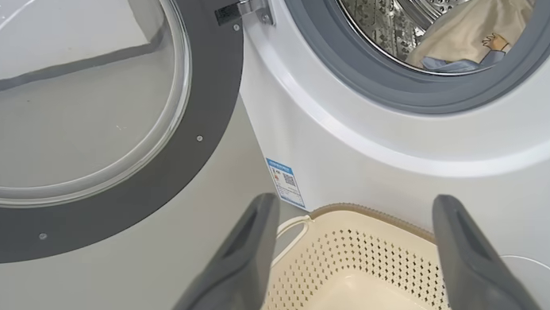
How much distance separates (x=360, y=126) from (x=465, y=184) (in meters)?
0.16

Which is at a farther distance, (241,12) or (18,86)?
(241,12)

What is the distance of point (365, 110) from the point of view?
1.595ft

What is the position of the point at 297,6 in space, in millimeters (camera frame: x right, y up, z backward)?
(25, 179, -463)

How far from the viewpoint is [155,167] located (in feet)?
1.60

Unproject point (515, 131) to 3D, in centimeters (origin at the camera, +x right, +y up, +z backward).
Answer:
(23.6, 2.3, -35.0)

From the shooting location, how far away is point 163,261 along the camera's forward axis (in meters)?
0.74

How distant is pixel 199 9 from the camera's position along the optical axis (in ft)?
1.45

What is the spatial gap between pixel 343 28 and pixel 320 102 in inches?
4.09

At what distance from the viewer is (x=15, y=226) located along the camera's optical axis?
428 millimetres

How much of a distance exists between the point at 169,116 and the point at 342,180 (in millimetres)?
260

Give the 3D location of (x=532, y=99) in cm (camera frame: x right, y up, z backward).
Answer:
(23.5, 5.0, -32.1)

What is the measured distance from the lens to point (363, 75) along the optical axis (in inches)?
18.14

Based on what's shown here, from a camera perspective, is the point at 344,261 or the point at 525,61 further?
the point at 344,261

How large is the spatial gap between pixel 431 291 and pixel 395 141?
0.22 meters

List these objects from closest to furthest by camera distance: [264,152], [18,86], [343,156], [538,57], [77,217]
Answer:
[538,57] → [18,86] → [77,217] → [343,156] → [264,152]

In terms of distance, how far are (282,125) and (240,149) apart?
1.248 feet

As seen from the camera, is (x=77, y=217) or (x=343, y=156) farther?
(x=343, y=156)

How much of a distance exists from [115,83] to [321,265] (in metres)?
0.38

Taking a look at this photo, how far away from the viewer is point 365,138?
1.679 ft

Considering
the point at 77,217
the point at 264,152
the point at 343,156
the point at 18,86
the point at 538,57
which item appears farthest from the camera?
the point at 264,152

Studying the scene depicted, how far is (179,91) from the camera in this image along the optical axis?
1.530ft

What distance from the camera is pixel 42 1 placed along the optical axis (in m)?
0.37
